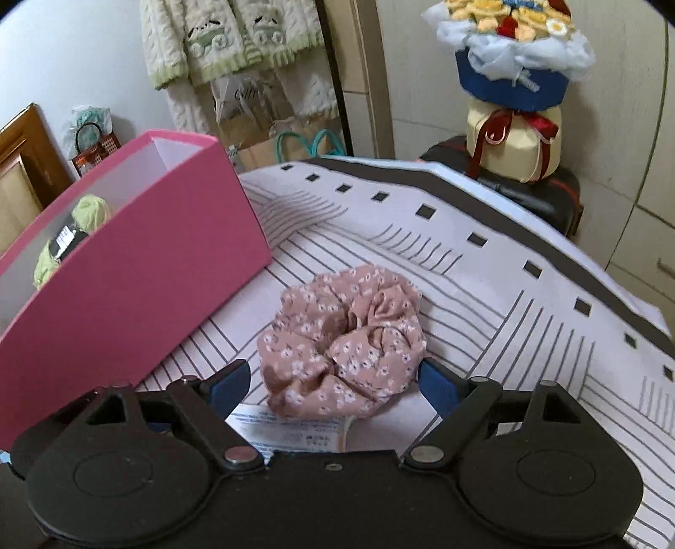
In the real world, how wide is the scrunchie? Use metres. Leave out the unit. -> 0.090
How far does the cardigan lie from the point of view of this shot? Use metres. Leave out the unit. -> 0.667
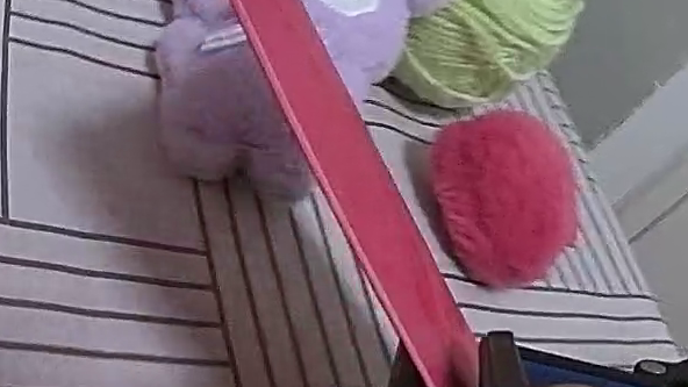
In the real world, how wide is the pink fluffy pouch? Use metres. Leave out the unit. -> 0.051
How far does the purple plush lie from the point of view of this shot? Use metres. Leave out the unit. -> 0.226
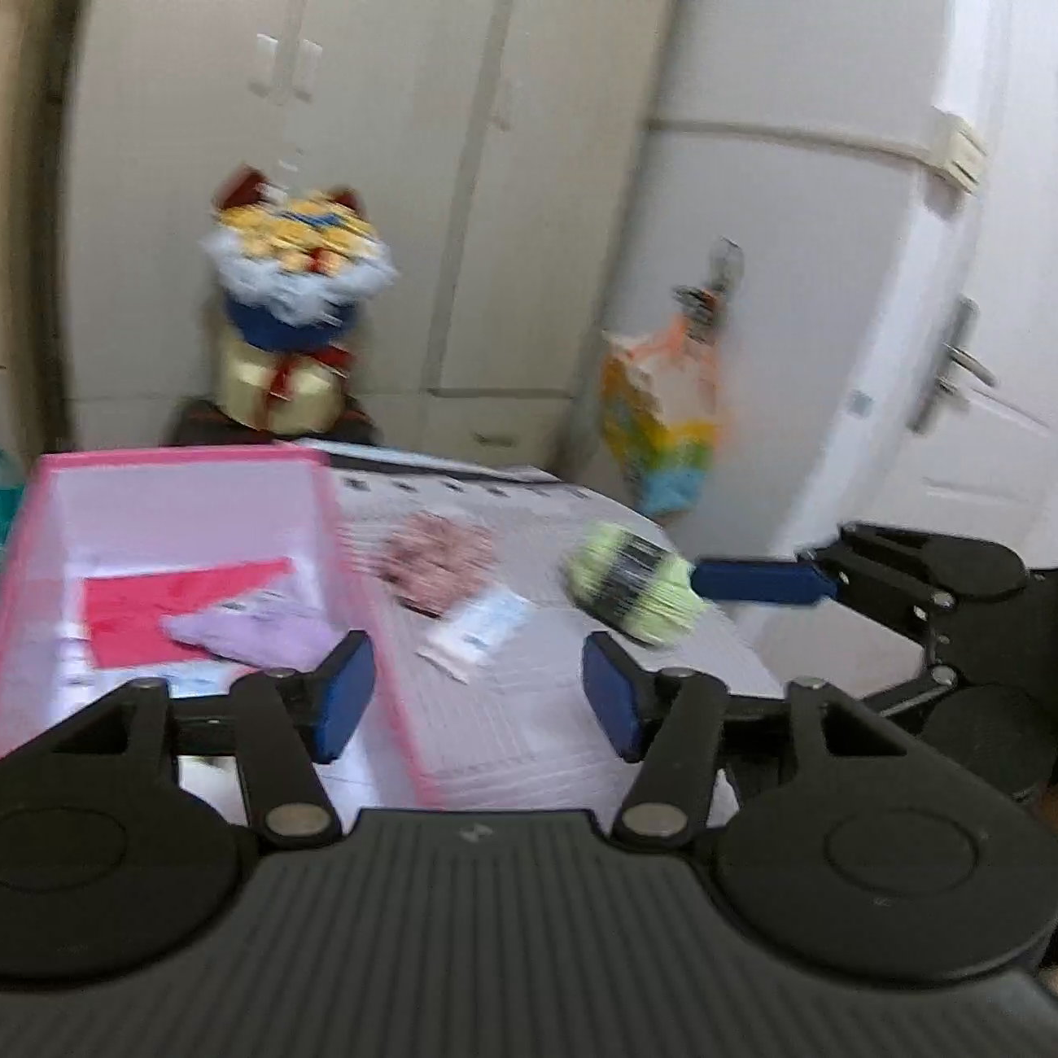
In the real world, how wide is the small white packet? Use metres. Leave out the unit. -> 0.046
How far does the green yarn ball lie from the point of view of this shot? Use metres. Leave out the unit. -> 0.485
